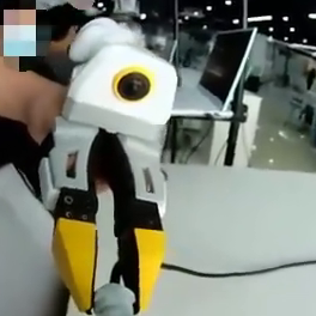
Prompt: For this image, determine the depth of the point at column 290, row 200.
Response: It's roughly 0.576 m from the lens.

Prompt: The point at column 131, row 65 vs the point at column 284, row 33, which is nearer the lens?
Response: The point at column 131, row 65 is closest.

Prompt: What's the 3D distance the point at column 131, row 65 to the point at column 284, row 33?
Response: That's roughly 5.872 m.

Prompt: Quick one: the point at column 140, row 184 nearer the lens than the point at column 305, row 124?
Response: Yes

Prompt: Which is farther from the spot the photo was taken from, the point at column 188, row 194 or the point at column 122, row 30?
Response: That's the point at column 188, row 194.

